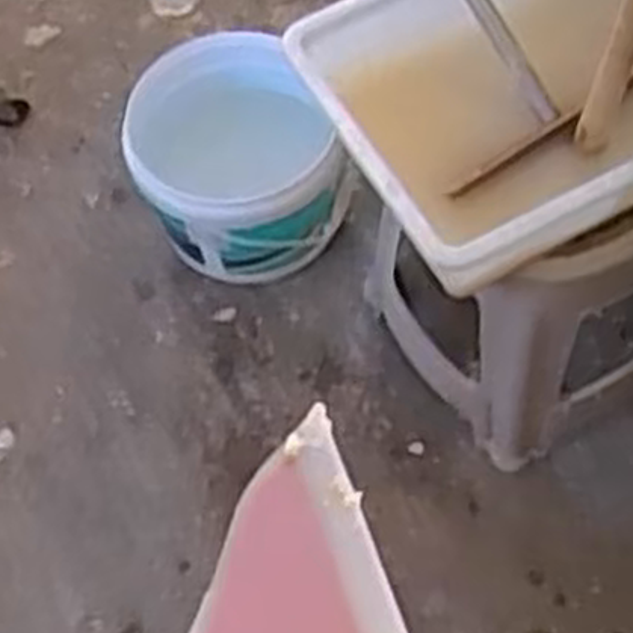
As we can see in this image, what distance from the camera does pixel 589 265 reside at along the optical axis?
0.99 meters

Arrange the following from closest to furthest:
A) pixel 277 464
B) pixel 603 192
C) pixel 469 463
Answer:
pixel 277 464 → pixel 603 192 → pixel 469 463

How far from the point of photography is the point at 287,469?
1.372 feet

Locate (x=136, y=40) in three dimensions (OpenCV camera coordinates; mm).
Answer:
(-230, -354, 1551)

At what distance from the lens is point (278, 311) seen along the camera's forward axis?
135.6cm

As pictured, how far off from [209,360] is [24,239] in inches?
10.97

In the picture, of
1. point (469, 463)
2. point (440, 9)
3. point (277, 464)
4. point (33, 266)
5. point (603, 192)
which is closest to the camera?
point (277, 464)

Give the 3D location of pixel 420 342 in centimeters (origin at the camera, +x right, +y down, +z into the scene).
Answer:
(10.8, 2.6, 125.7)

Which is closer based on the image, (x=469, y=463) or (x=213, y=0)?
(x=469, y=463)

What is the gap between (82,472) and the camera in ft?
4.23

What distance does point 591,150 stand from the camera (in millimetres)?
973

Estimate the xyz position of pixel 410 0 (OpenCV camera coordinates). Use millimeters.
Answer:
(78, -267, 1002)

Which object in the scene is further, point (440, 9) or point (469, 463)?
point (469, 463)

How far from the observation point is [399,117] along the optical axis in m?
1.03

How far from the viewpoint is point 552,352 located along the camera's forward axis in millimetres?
1072

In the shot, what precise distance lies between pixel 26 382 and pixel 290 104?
0.41 m

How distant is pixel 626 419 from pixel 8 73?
0.86m

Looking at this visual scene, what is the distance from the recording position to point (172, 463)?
1.27 meters

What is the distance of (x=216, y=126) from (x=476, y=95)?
35.7 centimetres

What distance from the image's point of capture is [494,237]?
2.851ft

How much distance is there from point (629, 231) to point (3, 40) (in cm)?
91.9

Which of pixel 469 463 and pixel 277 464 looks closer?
pixel 277 464
